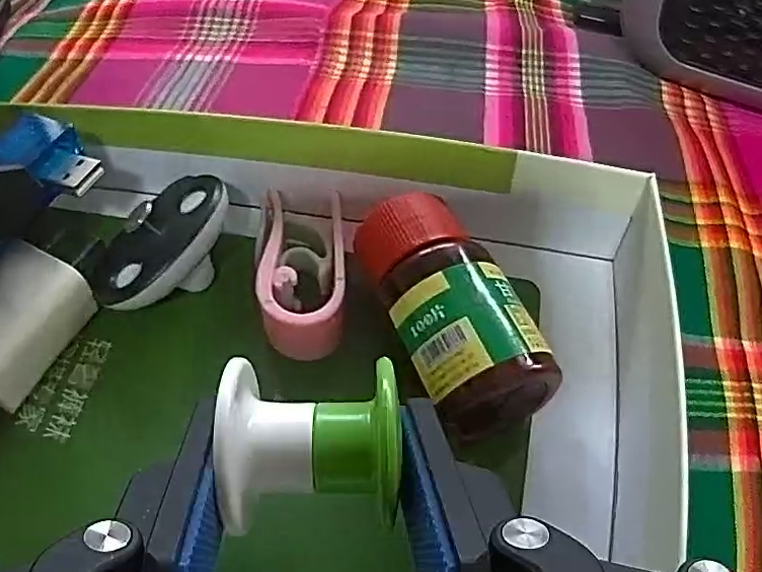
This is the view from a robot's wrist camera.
Width of the brown bottle please. Report lengths in cm. Reply in plain English. -> A grasp on the brown bottle requires a jaw opening of about 2.6 centimeters.
How much does the brown bottle measure along its longest side in cm? Reply in plain English. -> The real-world length of the brown bottle comes to approximately 5.9 centimeters.
How far into the scene is the brown bottle, counting from the camera in cm? Reply in plain English. -> The brown bottle is at a depth of 11.6 centimeters.
